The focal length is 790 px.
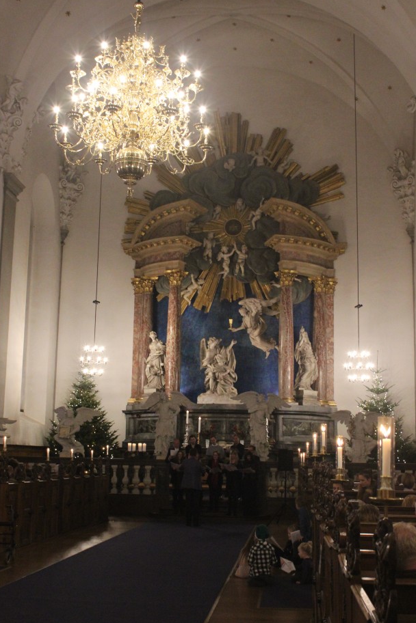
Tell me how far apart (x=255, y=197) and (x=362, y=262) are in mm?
3065

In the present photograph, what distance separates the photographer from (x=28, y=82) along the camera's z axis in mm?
16106

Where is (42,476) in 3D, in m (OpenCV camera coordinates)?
(-2.18, 2.18, 10.46)

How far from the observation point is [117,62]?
11229 millimetres

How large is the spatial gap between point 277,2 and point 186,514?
11.4 metres

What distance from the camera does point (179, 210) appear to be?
63.6ft

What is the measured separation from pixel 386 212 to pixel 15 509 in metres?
13.1

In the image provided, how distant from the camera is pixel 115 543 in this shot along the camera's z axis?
9991 millimetres

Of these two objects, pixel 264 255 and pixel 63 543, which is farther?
pixel 264 255

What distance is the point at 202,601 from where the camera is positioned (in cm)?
655

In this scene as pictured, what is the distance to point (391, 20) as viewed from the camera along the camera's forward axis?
14.9 metres

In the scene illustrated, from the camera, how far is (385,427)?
170 inches

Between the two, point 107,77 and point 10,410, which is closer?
point 107,77

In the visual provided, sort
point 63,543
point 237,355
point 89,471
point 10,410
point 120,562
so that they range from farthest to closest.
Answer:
point 237,355 > point 10,410 > point 89,471 > point 63,543 > point 120,562

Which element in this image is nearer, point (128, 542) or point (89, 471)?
point (128, 542)

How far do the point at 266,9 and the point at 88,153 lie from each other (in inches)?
230

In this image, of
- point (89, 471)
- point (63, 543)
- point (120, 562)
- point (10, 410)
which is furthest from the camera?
point (10, 410)

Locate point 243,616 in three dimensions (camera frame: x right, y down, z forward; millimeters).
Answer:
(280, 2380, 6169)

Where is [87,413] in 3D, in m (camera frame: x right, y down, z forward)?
(-2.42, 2.06, 15.95)

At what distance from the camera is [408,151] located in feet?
62.7

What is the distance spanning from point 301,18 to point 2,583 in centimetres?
1477

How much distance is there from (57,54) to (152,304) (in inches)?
253

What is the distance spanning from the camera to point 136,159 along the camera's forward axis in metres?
10.6
